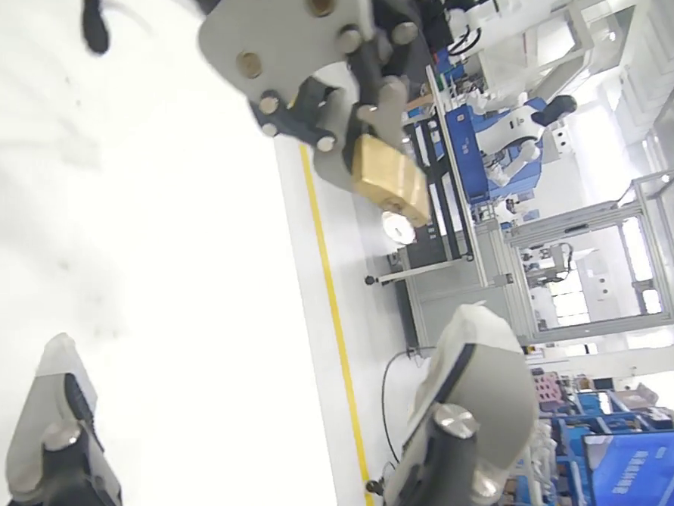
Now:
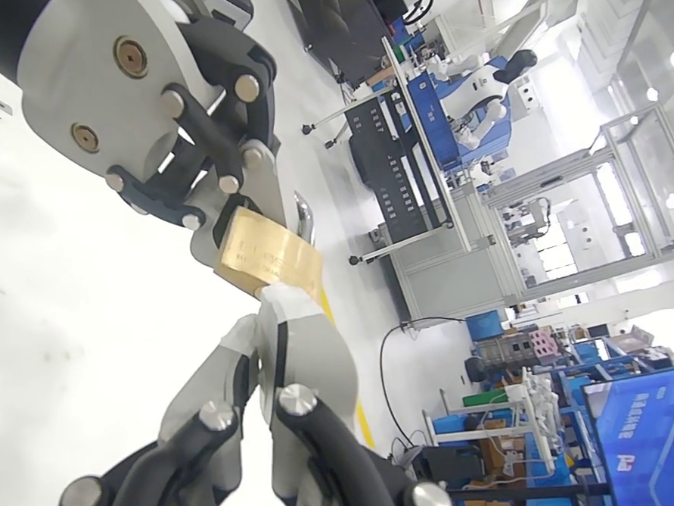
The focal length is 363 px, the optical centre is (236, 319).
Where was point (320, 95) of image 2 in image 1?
hidden
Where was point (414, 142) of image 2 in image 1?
[445, 172]
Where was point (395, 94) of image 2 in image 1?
[431, 122]
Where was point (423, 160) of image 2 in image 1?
[452, 191]
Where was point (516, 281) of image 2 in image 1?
[528, 323]
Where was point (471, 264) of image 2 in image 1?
[486, 300]
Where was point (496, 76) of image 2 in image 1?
[534, 117]
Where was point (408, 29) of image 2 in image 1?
[451, 59]
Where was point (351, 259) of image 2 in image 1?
[367, 279]
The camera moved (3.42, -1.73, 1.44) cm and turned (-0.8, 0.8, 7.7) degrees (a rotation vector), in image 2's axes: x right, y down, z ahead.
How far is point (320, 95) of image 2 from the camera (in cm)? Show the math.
Match in image 1: hidden, so can't triangulate
Estimated depth ≈ 365.2 cm
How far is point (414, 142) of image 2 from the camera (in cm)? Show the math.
Match in image 1: (445, 172)
Lens distortion: small
Without the rotation = (445, 172) rotated by (0.8, -0.8, -7.7) degrees = (418, 141)
Disparity in x = 418 − 414 = 4 px, too small to triangulate
Estimated depth ≈ 258.8 cm
